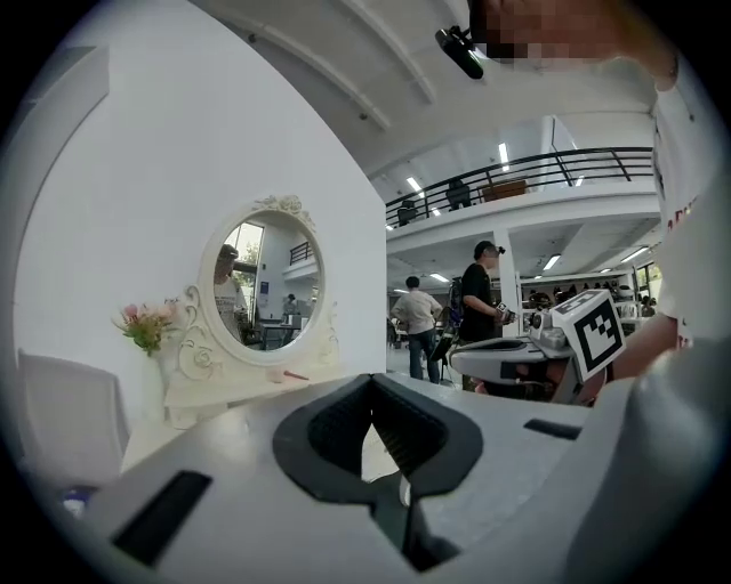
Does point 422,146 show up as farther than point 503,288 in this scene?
Yes

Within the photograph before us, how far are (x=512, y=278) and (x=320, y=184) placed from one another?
2.67 m

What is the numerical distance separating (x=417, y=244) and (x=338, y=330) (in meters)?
2.79

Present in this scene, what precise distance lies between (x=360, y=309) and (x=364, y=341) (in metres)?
0.20

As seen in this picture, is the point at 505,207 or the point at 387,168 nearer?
the point at 505,207

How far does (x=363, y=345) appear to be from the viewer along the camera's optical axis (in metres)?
1.03

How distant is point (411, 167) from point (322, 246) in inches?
189.84

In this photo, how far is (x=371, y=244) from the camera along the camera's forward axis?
1195 mm

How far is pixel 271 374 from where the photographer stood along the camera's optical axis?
589 millimetres

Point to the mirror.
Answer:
(266, 284)

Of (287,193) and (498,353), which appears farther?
(287,193)

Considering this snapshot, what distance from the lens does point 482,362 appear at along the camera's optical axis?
6.18 inches

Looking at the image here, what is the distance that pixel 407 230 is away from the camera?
3257 mm

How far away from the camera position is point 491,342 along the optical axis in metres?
0.18

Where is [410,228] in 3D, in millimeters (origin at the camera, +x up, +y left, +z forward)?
(1210, -864, 3211)

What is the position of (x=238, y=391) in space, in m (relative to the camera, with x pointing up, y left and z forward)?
(-0.364, 0.458, 0.480)

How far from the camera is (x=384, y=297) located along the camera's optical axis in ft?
4.19

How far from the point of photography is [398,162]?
3.85 metres
